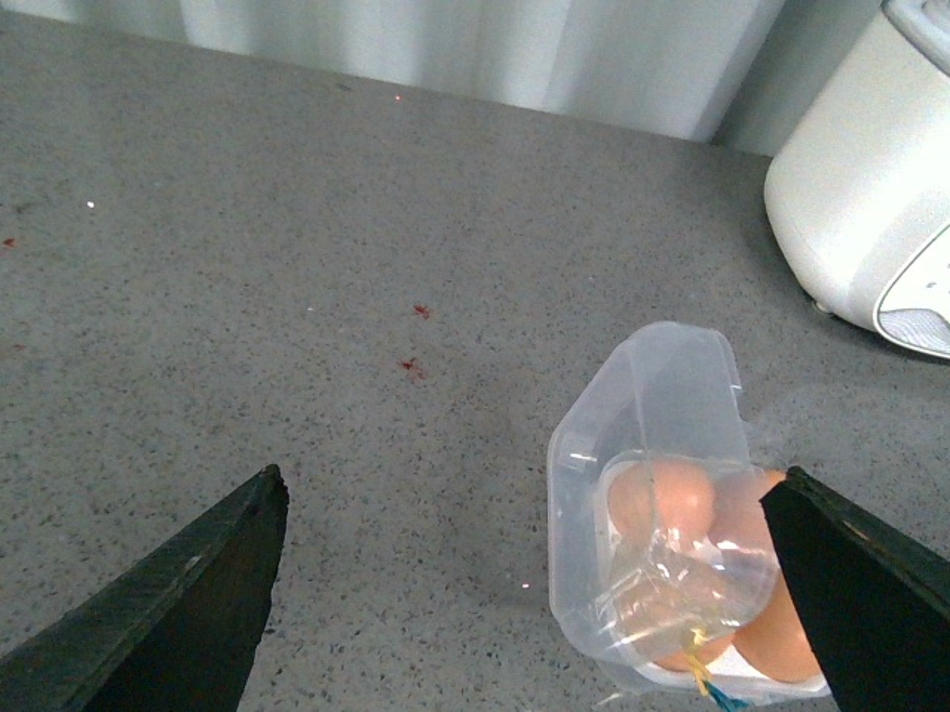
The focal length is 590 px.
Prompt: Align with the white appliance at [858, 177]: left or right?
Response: right

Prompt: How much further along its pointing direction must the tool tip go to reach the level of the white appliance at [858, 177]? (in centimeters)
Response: ~30.9 centimetres

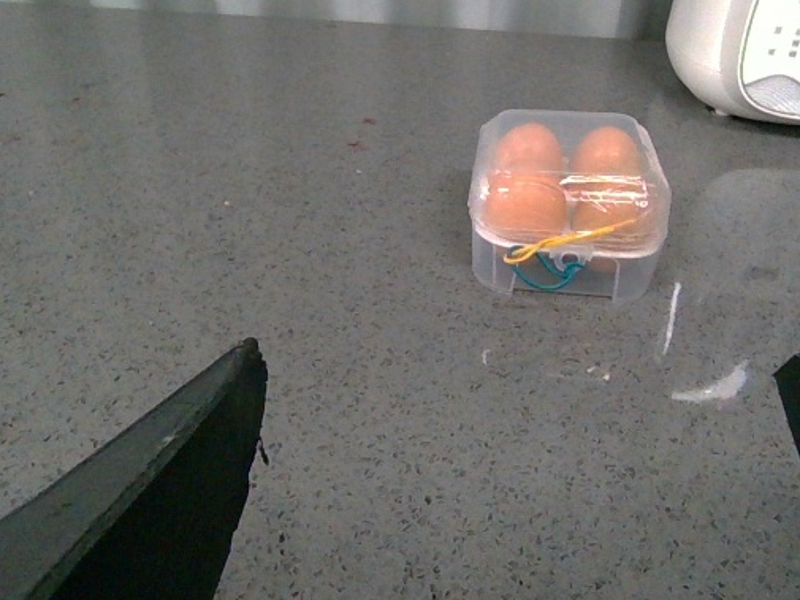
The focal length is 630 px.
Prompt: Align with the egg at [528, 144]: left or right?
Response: right

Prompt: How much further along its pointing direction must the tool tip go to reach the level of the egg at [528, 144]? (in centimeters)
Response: ~24.7 centimetres

